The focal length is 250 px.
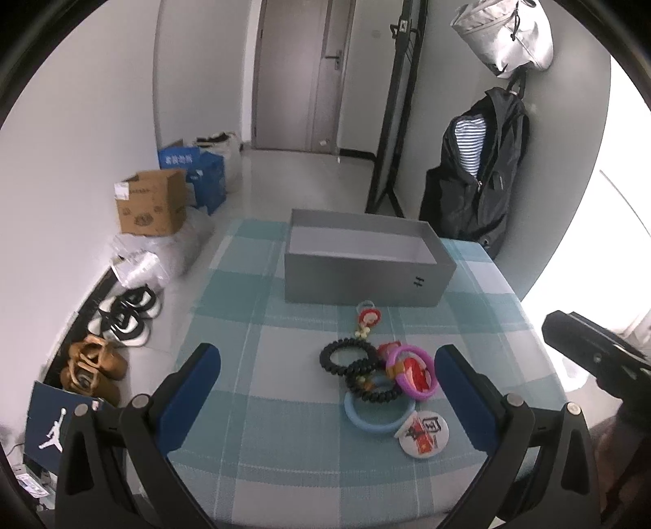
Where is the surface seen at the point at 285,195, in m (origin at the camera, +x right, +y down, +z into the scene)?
(-0.248, -0.493, 1.441)

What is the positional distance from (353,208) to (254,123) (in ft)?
5.078

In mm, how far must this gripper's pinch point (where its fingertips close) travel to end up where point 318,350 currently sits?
98

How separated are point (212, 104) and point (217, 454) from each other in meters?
1.941

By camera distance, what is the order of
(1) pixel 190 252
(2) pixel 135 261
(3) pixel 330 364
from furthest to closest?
(1) pixel 190 252
(2) pixel 135 261
(3) pixel 330 364

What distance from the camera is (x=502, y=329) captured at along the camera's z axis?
0.257 metres

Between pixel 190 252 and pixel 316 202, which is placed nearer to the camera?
pixel 190 252

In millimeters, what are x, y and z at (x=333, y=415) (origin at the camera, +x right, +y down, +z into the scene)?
(5, 109, 176)

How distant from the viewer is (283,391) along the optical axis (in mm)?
188

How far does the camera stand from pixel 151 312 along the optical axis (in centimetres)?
66.1

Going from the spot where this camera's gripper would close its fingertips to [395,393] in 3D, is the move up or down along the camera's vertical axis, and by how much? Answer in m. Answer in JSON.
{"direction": "down", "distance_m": 0.054}

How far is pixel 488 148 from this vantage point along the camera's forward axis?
1.272 feet

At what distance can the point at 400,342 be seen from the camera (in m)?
0.239

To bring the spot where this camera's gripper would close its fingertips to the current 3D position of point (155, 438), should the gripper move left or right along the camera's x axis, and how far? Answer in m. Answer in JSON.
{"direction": "left", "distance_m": 0.049}

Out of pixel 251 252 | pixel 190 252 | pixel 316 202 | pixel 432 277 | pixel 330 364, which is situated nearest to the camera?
pixel 330 364

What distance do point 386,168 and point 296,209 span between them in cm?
107.0

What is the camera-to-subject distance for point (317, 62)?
1.633 metres

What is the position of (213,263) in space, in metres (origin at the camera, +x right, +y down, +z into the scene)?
(-0.142, -0.018, 0.293)

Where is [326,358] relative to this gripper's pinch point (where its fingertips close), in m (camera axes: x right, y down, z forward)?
(0.000, 0.034, 0.074)

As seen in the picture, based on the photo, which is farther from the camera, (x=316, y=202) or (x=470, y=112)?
(x=316, y=202)

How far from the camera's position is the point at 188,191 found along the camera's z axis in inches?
41.42

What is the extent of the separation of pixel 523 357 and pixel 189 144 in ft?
5.682

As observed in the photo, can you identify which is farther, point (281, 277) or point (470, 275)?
point (470, 275)

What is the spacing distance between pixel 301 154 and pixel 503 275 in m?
2.193

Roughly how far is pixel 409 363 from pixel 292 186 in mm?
1540

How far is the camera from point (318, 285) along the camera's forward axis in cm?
24.9

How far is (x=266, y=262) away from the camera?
308 mm
